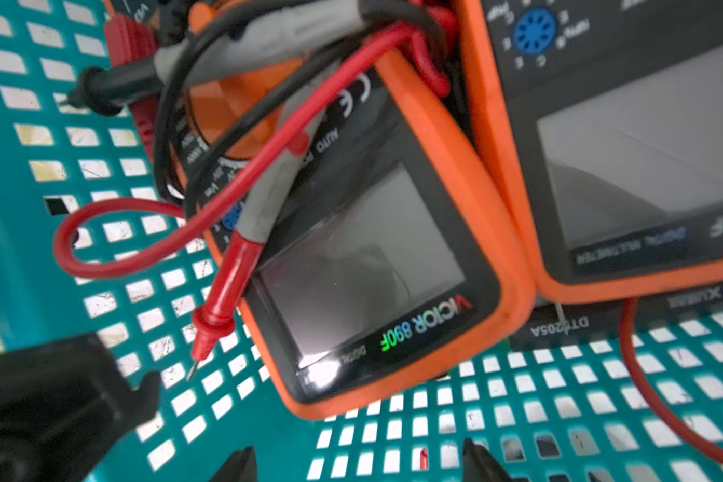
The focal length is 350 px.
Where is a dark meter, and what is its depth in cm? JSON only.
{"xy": [391, 285], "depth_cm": 8.9}
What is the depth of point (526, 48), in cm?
8.1
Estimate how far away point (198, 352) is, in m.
0.112
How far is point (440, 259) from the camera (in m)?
0.083
